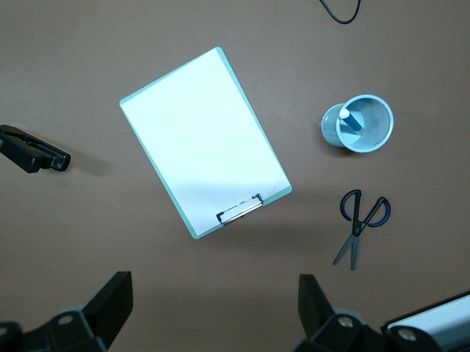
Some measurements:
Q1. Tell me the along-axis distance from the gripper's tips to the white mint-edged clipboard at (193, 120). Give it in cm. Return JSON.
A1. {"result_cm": 39.7}

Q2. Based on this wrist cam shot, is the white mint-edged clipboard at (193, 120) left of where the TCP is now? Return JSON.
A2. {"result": true}

